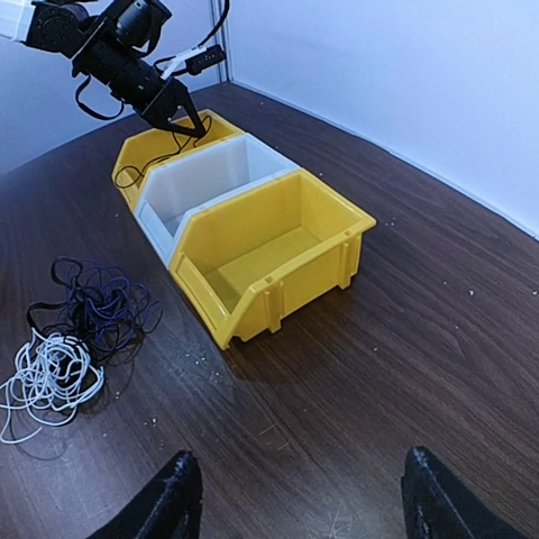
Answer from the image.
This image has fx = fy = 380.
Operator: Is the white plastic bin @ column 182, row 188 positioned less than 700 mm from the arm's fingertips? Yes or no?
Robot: Yes
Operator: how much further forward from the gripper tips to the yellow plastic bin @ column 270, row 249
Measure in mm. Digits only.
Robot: 351
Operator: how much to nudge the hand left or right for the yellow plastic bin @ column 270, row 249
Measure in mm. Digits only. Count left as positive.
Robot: 33
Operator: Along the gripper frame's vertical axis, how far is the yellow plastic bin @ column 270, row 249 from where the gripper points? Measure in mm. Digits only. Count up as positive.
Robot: -72
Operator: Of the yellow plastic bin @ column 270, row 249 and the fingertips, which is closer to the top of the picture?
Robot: The yellow plastic bin @ column 270, row 249
